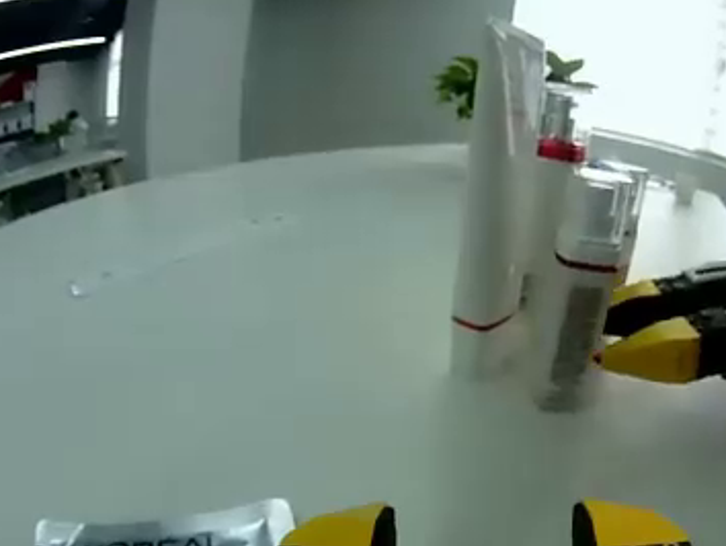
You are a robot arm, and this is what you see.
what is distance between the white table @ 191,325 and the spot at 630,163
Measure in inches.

87.3in

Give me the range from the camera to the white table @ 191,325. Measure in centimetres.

28.5cm

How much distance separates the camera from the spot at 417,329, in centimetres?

28.0cm

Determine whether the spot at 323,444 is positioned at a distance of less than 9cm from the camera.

nope

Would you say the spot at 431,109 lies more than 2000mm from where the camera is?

yep

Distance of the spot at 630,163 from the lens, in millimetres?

1854mm

